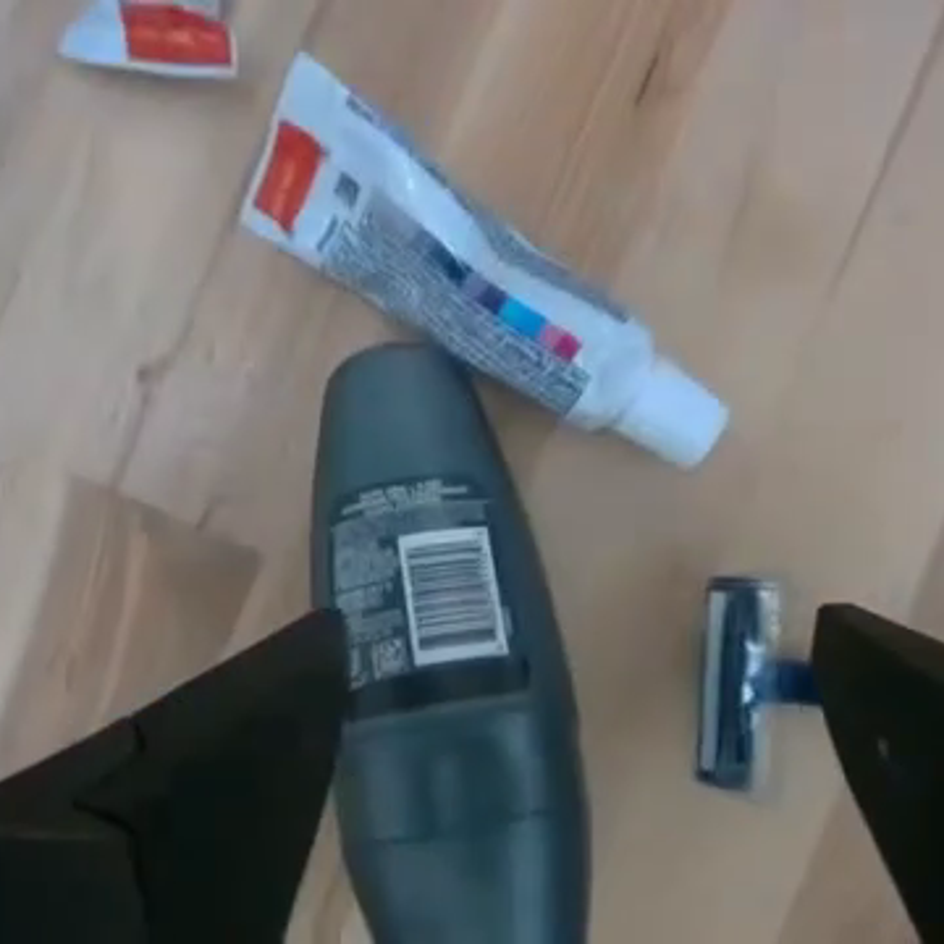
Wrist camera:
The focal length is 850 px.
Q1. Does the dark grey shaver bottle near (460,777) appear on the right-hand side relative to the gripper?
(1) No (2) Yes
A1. (1)

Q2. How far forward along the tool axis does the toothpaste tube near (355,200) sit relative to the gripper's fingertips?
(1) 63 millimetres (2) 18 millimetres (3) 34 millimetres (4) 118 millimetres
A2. (1)

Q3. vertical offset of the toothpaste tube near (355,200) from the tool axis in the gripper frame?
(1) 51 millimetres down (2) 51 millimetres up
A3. (2)

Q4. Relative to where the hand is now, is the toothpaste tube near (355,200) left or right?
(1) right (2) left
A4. (2)

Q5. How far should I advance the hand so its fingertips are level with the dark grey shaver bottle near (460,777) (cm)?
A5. 1.1 centimetres

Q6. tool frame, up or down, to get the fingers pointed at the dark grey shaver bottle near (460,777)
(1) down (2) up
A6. (1)

